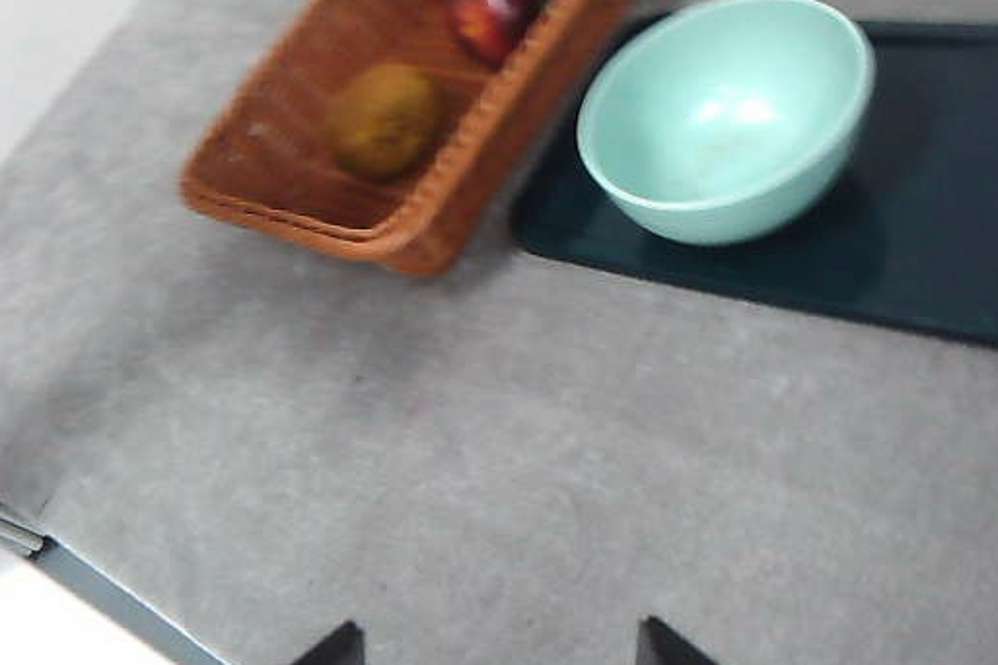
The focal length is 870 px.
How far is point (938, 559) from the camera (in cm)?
30.9
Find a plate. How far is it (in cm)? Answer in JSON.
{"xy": [987, 230], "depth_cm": 35.4}
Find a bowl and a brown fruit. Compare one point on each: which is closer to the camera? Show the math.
Bowl: at (728, 111), depth: about 42.5 cm
Brown fruit: at (386, 117), depth: about 48.0 cm
Depths: 42.5 < 48.0
Closer: bowl
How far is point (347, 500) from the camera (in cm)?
42.7
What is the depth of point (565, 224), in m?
0.45
